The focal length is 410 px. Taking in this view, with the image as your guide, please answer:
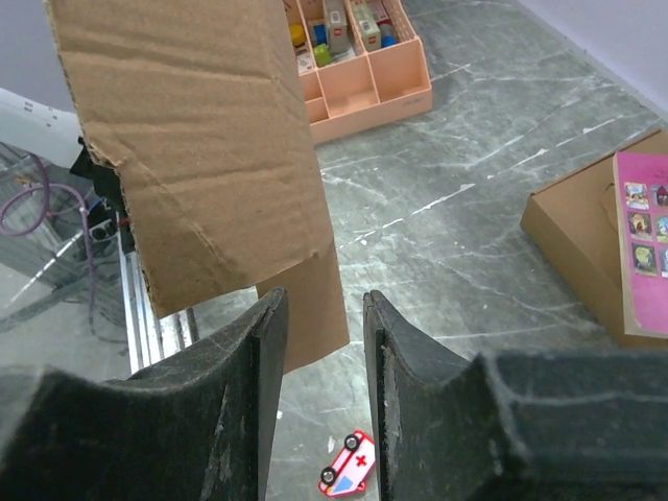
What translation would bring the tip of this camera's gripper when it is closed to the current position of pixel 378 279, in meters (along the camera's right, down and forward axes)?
(0.050, 0.024, 0.384)

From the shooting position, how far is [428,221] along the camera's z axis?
559 millimetres

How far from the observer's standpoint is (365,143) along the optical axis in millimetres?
654

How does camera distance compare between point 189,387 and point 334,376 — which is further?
point 334,376

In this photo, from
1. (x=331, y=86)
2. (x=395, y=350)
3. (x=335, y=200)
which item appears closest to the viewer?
(x=395, y=350)

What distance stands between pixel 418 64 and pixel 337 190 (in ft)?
0.792

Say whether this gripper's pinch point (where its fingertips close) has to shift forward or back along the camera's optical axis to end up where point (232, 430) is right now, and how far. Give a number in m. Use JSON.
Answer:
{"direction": "back", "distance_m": 0.069}

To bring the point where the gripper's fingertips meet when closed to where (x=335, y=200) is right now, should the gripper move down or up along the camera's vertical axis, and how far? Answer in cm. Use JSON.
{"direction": "up", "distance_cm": 8.6}

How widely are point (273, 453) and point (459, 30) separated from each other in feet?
2.458

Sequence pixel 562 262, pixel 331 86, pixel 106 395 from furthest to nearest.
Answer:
pixel 331 86 > pixel 562 262 > pixel 106 395

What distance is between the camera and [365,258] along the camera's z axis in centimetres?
55.2

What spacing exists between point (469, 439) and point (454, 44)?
0.806 meters

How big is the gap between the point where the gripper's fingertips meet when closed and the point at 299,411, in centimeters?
36.8

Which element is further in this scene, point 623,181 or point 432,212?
point 432,212

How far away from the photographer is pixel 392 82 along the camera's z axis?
672 millimetres

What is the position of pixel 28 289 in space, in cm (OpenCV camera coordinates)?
(-89.1, 12.0, 115.4)

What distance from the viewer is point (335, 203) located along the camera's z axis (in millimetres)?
608

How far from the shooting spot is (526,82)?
649 mm

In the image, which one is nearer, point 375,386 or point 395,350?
point 395,350

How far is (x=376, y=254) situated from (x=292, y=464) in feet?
0.889

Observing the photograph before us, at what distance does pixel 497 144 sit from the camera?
1.969 feet

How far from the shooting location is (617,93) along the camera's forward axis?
1.975 feet

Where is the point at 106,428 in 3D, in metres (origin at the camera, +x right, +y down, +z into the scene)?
(-0.026, 0.020, 0.044)

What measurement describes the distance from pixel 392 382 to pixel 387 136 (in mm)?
611

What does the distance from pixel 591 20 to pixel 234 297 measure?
2.250ft

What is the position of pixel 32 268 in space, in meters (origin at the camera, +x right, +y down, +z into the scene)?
(-0.872, 0.060, 1.145)

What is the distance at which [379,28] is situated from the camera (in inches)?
29.65
